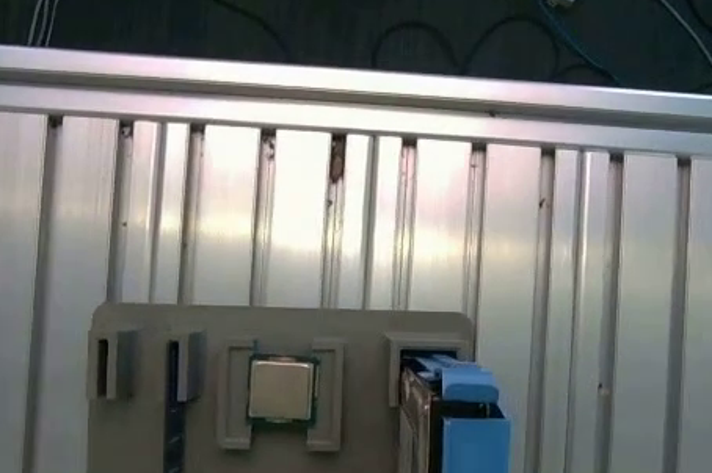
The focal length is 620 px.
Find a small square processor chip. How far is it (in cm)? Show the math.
Position in the image: (279, 390)
Endpoints: (282, 357), (282, 422)
Apparent size = 422 − 357 = 65 px
Physical size ≈ 3.4 cm
Depth = focal length × physical size ÷ apparent size = 620 × 3.4 ÷ 65 = 32.4 cm
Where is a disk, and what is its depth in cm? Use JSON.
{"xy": [439, 434], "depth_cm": 19.1}
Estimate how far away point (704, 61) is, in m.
1.241
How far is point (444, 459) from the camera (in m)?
0.188
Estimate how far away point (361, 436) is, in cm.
33.8
